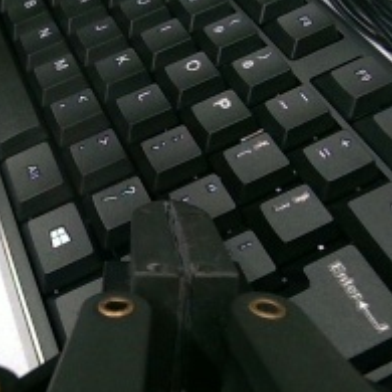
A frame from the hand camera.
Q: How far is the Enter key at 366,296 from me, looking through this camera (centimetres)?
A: 10.5 centimetres
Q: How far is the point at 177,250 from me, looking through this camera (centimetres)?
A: 7.7 centimetres
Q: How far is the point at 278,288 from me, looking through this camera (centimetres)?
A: 10.9 centimetres
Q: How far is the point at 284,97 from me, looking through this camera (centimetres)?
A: 13.4 centimetres
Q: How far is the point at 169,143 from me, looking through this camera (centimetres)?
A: 12.7 centimetres
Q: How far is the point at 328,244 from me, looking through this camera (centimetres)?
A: 11.6 centimetres
